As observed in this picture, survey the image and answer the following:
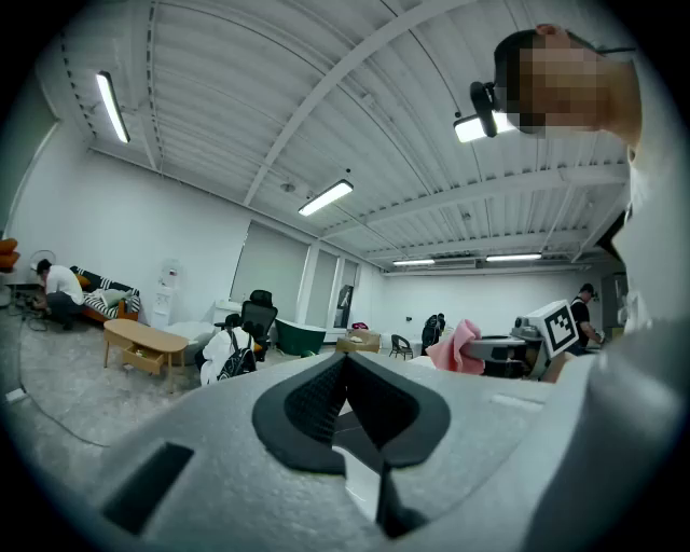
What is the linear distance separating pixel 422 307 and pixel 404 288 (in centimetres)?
87.7

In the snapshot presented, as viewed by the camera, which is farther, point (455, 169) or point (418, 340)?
point (418, 340)

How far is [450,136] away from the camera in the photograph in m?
1.156

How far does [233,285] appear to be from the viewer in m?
2.763

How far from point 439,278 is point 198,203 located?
6.061 m

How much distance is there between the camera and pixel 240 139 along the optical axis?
4.853ft

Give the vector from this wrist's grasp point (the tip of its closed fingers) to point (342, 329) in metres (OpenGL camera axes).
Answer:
(-0.080, -1.647, -4.443)

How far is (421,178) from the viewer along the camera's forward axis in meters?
1.807

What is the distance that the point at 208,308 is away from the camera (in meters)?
2.346

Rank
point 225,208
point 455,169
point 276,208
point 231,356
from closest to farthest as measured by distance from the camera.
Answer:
point 231,356
point 455,169
point 225,208
point 276,208

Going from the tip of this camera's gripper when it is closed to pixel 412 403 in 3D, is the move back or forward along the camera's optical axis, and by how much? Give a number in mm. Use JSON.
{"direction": "back", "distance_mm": 56}

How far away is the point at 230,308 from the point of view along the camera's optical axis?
2.290 meters

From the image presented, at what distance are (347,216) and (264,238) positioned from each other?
182.3 centimetres

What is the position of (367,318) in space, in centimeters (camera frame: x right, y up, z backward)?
(70.3, -151.2, -499.1)

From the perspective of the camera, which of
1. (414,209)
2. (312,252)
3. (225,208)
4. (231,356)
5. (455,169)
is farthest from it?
(312,252)

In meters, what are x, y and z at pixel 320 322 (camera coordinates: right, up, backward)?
(-0.625, -1.361, -4.102)

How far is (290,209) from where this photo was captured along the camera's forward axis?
3136 mm

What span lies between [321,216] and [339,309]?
2729 mm

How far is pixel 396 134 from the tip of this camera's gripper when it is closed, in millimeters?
1927

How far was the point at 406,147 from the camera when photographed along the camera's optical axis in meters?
1.429

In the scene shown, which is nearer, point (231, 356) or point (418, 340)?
point (231, 356)

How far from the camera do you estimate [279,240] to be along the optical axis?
3.506m

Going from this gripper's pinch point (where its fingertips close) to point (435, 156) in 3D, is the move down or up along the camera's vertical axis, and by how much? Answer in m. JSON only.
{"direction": "up", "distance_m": 1.313}

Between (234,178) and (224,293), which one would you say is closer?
(234,178)

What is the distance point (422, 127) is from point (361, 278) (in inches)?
164.92

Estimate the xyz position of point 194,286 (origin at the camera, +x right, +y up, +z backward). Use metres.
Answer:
(-2.566, -0.267, -2.199)

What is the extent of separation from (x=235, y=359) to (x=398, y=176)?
103.64 inches
